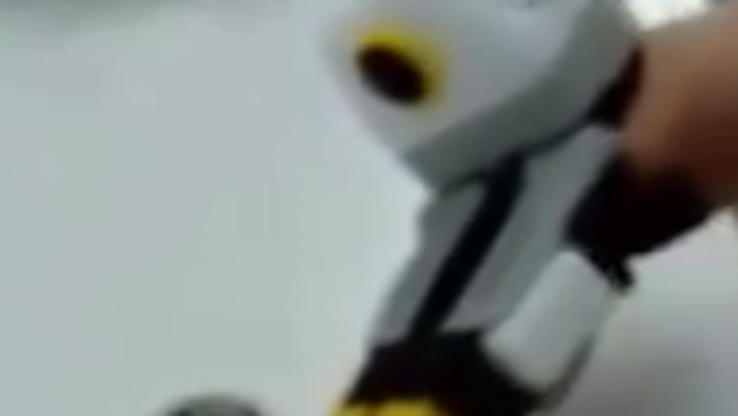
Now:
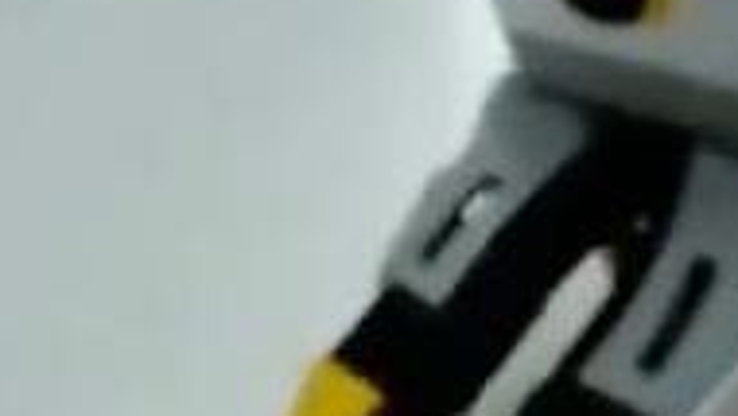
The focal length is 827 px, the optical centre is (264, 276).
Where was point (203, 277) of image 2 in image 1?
[214, 252]
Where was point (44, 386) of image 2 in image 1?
[98, 317]
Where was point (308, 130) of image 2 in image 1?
[305, 154]
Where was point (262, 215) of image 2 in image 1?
[261, 213]
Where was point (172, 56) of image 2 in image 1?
[204, 101]
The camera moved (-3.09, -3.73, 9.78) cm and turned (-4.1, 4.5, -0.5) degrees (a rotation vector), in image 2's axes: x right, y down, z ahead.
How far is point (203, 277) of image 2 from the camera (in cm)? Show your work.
Match in image 1: (214, 252)
Lens distortion: small
With the camera's turn undone = (214, 252) rotated by (4.1, -4.5, 0.5) degrees = (148, 191)
Shift in y = 191 - 277 = -86 px
Pixels from centre = 191 - 276 = -85 px
Depth = (focal length × move down - pixels from centre × move ahead) / shift = (827 × (-3.73) - (-85) × 9.78) / (-86) = (-3084.71 - (-831.3)) / (-86) = -2253.41 / (-86) = 26.2 cm
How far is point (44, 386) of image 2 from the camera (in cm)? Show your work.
Match in image 1: (98, 317)
Lens distortion: small
With the camera's turn undone = (98, 317) rotated by (4.1, -4.5, 0.5) degrees = (29, 256)
Shift in y = 256 - 386 = -130 px
Pixels from centre = 256 - 276 = -20 px
Depth = (focal length × move down - pixels from centre × move ahead) / shift = (827 × (-3.73) - (-20) × 9.78) / (-130) = (-3084.71 - (-195.6)) / (-130) = -2889.11 / (-130) = 22.2 cm
